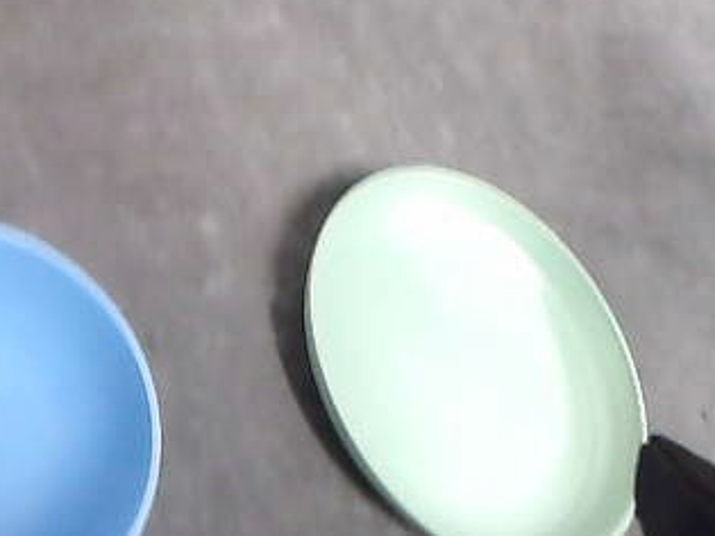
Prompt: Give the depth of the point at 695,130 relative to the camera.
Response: approximately 765 mm

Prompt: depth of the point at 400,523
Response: approximately 451 mm

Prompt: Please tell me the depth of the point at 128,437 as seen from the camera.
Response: approximately 352 mm

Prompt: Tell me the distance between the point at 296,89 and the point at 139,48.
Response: approximately 90 mm

